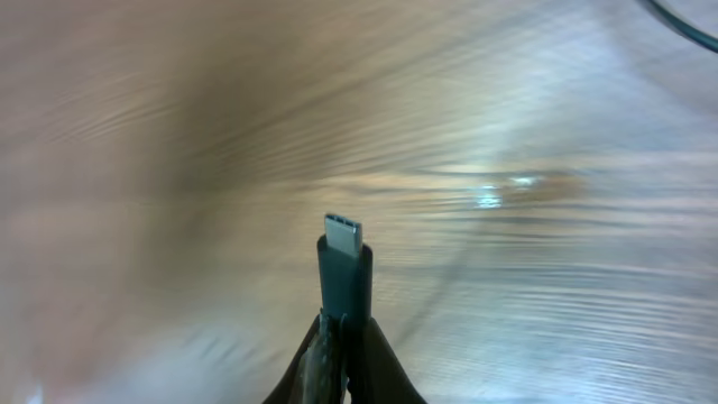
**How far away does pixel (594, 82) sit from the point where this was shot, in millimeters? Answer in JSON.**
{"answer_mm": 208}

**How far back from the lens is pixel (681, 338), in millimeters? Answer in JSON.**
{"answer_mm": 204}

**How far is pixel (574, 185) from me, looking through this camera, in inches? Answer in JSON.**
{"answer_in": 8.6}

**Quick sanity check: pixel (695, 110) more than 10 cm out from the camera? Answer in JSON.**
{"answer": true}

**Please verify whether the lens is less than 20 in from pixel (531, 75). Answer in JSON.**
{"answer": true}

